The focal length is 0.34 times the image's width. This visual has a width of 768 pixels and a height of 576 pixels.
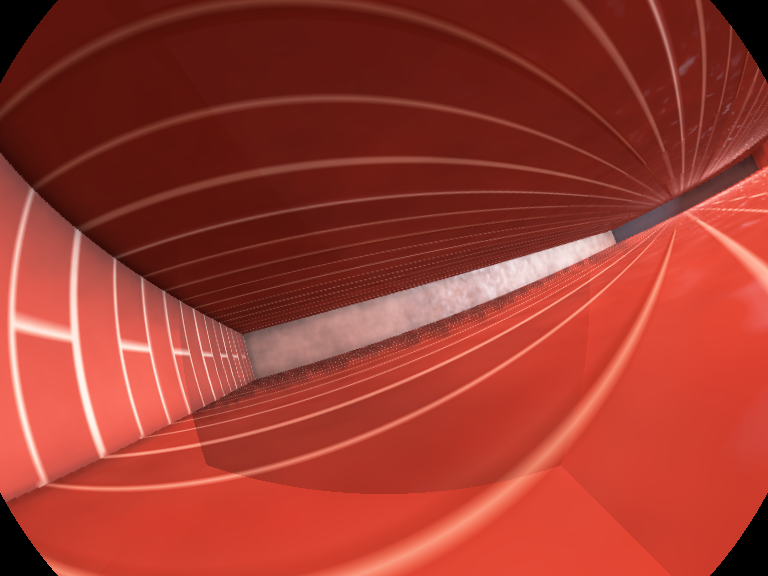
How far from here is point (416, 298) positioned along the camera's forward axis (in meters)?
1.326

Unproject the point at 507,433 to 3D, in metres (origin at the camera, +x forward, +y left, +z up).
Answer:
(0.063, -0.037, -0.043)

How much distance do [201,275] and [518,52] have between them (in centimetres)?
46.9

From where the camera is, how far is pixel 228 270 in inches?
14.23

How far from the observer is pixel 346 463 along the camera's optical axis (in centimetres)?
7.8

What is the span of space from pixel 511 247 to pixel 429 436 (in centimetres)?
119.1

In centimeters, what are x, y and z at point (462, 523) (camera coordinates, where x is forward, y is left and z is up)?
(3.5, -1.5, -4.6)

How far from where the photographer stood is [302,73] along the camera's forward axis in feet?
0.388

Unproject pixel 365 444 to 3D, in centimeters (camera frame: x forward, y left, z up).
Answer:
(9.2, 0.7, -6.2)

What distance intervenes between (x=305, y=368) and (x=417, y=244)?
531 mm

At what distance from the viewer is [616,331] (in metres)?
0.092

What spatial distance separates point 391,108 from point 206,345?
22.75 inches

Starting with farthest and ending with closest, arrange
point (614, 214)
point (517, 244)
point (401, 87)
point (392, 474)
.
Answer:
point (614, 214) → point (517, 244) → point (401, 87) → point (392, 474)

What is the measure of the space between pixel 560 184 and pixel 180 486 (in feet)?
2.230

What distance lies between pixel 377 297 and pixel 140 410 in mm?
1102

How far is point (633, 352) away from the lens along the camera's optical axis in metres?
0.064

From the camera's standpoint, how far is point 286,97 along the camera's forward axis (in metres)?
0.132

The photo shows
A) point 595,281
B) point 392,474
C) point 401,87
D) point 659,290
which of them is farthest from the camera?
point 595,281

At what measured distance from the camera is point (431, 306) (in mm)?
1343

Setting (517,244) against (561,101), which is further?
(517,244)

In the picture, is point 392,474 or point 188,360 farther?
point 188,360

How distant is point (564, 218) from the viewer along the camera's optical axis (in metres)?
0.825

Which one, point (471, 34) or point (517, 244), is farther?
point (517, 244)
